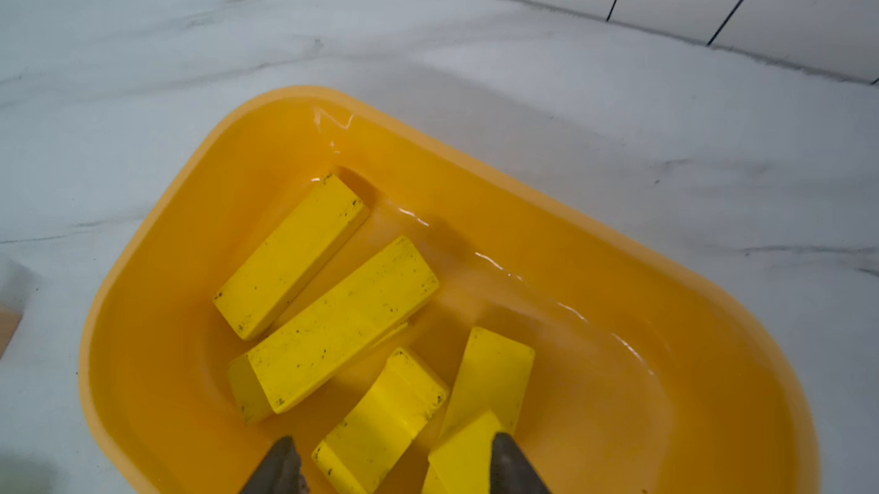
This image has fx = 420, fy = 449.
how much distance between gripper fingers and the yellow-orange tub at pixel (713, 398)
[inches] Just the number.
5.3
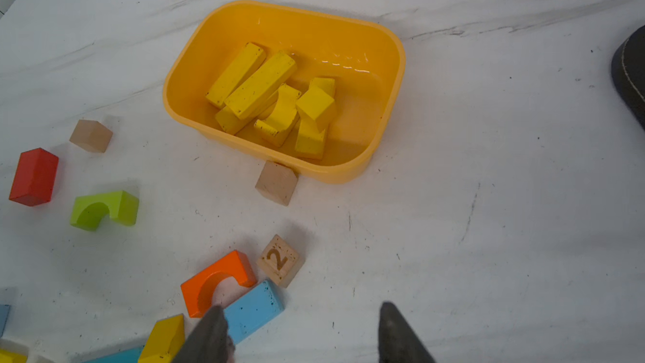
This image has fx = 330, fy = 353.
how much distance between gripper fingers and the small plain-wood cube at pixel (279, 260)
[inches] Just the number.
8.0
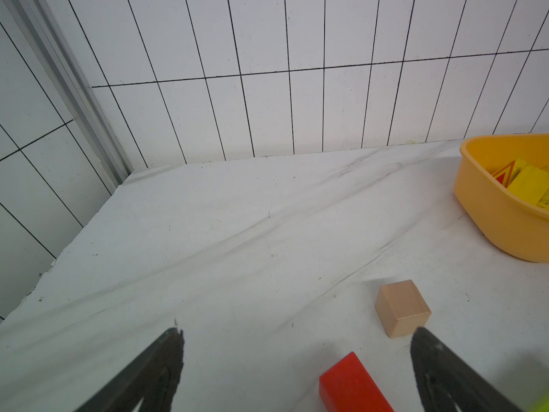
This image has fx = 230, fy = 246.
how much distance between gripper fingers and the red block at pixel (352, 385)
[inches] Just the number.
3.3
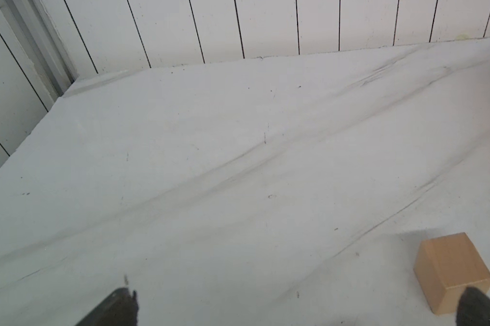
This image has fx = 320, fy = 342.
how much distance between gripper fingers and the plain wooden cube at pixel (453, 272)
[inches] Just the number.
5.0
